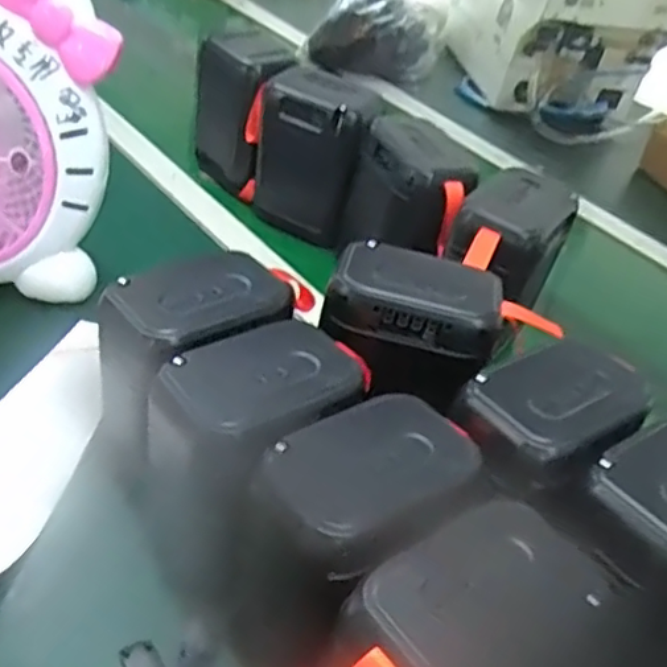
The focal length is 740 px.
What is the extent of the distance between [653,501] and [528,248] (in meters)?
0.27

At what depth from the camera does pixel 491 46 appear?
1.19 metres

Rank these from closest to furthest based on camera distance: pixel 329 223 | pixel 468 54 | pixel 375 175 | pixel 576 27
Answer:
pixel 375 175, pixel 329 223, pixel 576 27, pixel 468 54

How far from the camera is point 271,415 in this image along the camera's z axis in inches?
15.46

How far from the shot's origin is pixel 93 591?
0.43m

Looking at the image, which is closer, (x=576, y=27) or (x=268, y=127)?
(x=268, y=127)

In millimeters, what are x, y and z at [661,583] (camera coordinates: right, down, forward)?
(161, 125, 376)

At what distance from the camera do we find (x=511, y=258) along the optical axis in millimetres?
618

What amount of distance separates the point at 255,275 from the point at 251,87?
0.39m

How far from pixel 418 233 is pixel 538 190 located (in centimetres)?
10.4

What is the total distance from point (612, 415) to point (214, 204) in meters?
0.56

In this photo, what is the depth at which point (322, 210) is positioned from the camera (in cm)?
80.9

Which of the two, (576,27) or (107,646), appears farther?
(576,27)

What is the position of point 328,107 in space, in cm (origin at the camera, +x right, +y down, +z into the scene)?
(-0.8, -21.2, 72.9)

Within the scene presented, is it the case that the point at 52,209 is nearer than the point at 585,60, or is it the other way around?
the point at 52,209

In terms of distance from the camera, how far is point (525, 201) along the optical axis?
64.3 cm

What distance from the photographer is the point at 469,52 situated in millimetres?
1264

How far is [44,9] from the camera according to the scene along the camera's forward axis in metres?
0.53

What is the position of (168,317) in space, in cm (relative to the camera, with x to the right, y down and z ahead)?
(-9.8, -0.9, 43.2)

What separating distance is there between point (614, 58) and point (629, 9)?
0.09 meters

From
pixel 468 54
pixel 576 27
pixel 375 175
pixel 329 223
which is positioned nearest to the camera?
pixel 375 175

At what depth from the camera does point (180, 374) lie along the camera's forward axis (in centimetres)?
39.7
